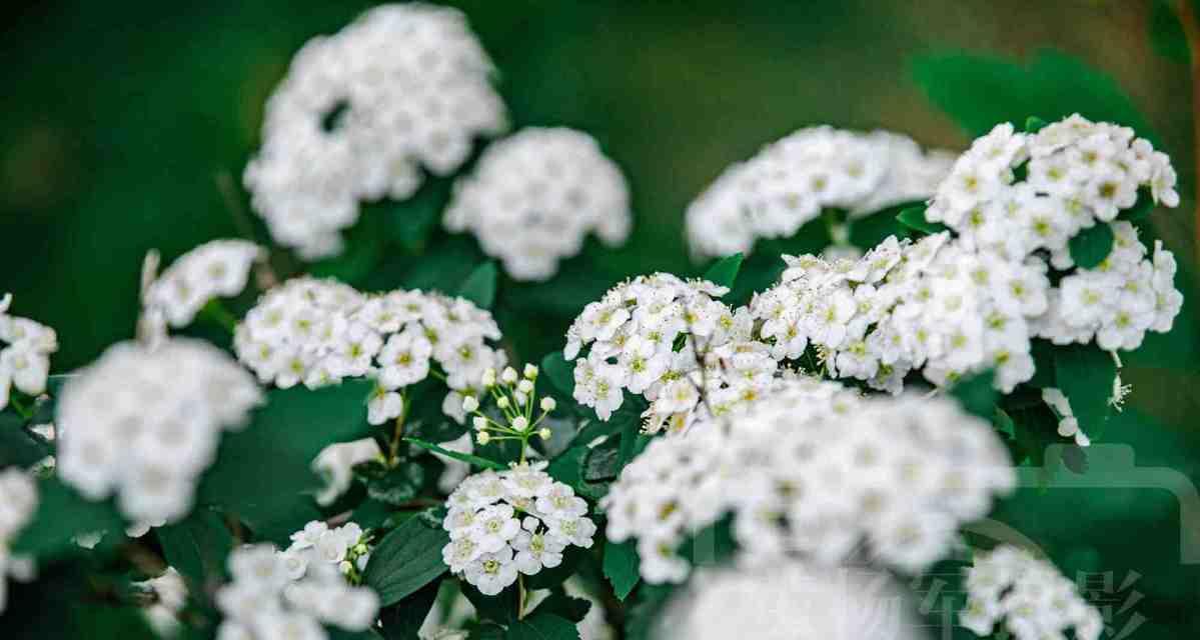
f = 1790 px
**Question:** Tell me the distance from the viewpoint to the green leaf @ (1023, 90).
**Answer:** 44.0 cm.

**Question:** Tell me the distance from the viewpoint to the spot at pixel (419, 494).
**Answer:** 37.9 cm.

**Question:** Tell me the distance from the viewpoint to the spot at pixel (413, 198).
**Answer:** 48.5 cm.

